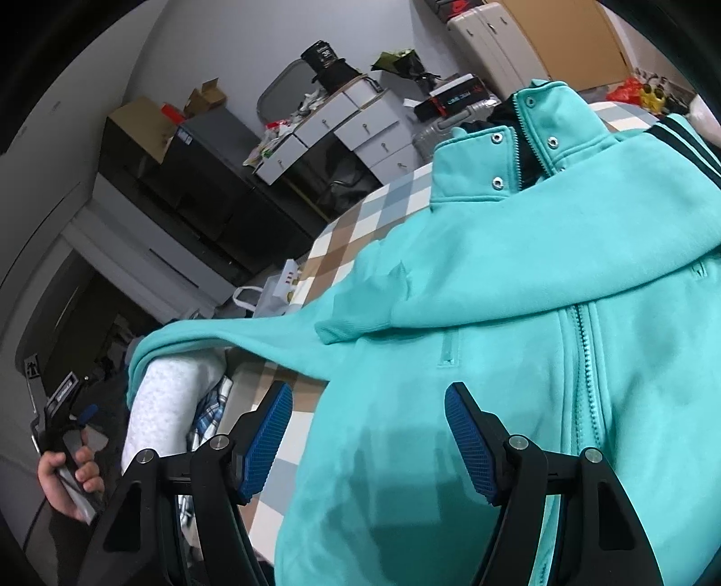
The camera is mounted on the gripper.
Operator: Which one's further back, the white textured pillow @ (176, 392) or the point at (594, 252)? Use a full sentence.
Robot: Ranking the white textured pillow @ (176, 392) and the point at (594, 252) by depth, the farther comes out as the white textured pillow @ (176, 392).
Operator: Which one's further back, the point at (207, 403) or the point at (554, 269)? Use a full sentence.
Robot: Ranking the point at (207, 403) and the point at (554, 269) by depth, the farther comes out as the point at (207, 403).
Operator: Which one's further back, the turquoise fleece zip-up jacket @ (496, 316) or the point at (325, 161)? Use a full sentence.
Robot: Ranking the turquoise fleece zip-up jacket @ (496, 316) and the point at (325, 161) by depth, the farther comes out as the point at (325, 161).
